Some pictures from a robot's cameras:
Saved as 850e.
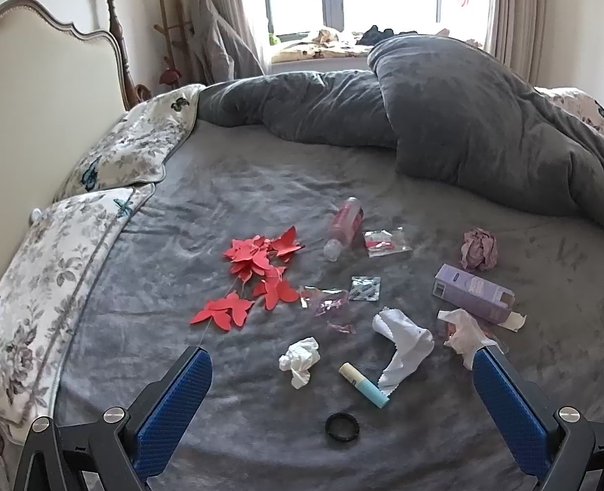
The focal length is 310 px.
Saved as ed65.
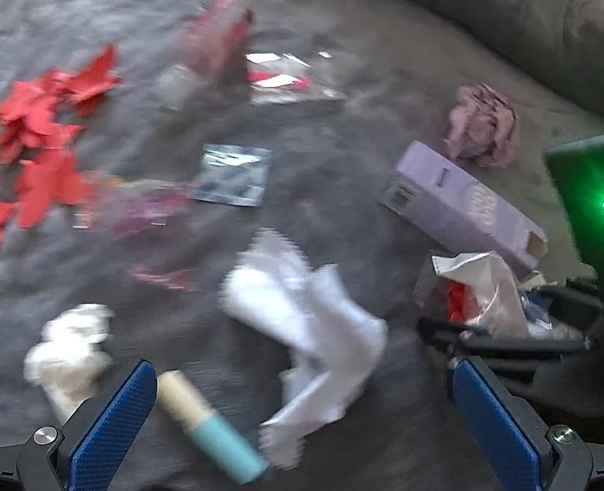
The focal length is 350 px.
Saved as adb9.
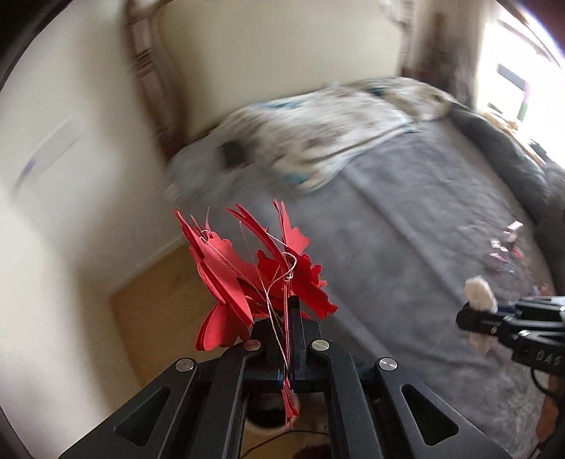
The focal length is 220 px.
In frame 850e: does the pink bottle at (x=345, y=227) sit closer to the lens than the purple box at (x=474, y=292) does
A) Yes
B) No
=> B) No
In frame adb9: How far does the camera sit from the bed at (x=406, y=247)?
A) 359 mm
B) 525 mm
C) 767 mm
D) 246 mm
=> A) 359 mm
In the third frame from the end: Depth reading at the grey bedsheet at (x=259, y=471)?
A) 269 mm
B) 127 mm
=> A) 269 mm
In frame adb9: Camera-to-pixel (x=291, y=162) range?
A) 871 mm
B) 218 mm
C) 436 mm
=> C) 436 mm
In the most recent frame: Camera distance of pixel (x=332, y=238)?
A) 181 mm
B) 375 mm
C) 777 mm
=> B) 375 mm
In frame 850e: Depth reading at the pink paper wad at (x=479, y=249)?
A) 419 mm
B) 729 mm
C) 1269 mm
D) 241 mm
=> A) 419 mm
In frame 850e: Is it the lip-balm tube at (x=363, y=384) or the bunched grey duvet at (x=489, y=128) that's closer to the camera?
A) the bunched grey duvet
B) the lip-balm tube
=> B) the lip-balm tube
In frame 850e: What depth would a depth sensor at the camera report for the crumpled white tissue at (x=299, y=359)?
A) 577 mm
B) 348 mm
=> B) 348 mm
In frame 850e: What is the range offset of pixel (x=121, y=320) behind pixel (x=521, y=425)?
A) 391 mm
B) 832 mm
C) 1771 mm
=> A) 391 mm
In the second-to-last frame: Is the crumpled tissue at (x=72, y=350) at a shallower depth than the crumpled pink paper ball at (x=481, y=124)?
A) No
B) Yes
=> B) Yes
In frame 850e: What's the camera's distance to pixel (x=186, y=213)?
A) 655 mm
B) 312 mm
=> A) 655 mm
